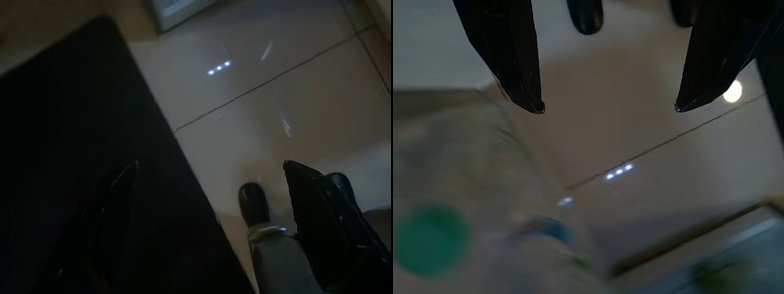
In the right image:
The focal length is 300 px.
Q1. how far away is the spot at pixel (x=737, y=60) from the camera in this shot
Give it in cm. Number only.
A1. 7.6

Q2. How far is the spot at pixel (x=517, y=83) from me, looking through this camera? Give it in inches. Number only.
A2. 3.3

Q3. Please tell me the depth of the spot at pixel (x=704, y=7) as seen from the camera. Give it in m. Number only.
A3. 0.087

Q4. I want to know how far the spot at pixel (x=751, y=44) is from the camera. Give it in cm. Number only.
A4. 7.1

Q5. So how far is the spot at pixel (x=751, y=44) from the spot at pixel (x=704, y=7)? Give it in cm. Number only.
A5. 2.3

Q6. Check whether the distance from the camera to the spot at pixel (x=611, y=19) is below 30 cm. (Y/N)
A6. N

